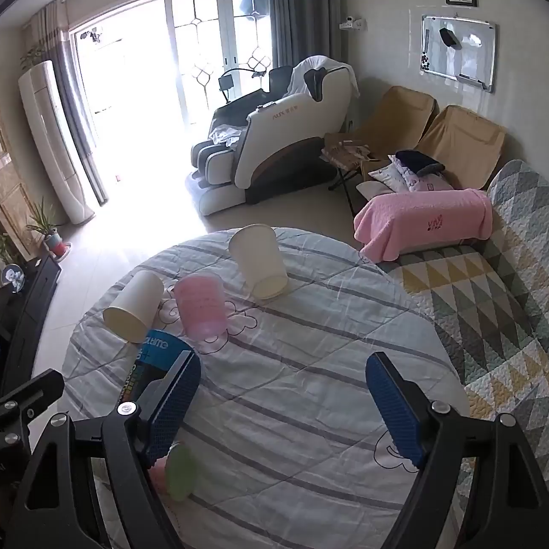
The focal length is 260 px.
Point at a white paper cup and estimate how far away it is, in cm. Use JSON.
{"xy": [254, 249], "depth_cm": 35.7}
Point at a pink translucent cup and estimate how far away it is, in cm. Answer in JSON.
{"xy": [198, 293], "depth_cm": 30.9}
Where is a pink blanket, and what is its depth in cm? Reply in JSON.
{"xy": [396, 223], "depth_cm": 75.9}
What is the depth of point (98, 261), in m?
1.544
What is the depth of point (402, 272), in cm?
82.3
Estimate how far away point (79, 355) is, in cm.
30.6
